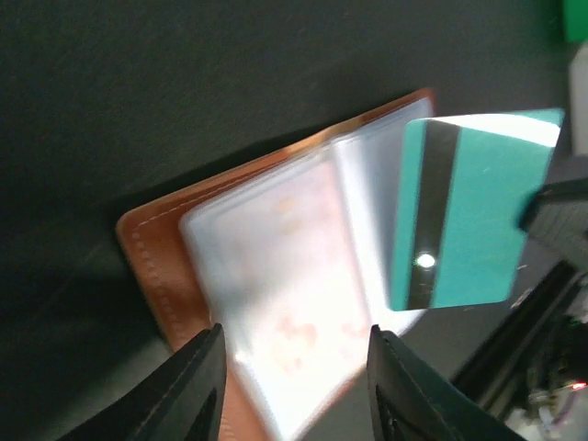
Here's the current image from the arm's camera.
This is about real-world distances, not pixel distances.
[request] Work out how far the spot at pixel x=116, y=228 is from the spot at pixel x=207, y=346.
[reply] 39 mm.
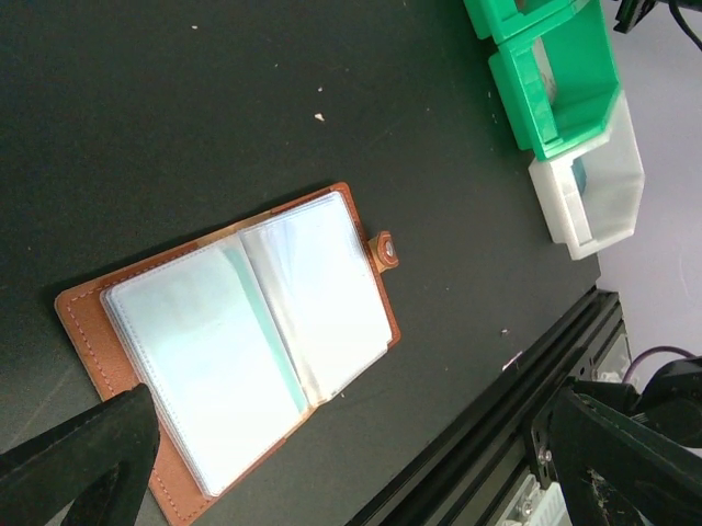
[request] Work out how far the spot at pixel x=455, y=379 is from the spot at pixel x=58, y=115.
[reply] 287 mm.
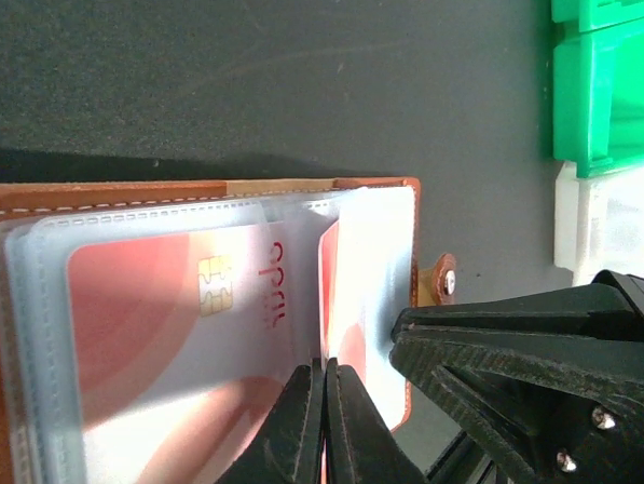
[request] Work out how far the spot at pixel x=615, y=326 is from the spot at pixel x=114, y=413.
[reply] 153 mm.
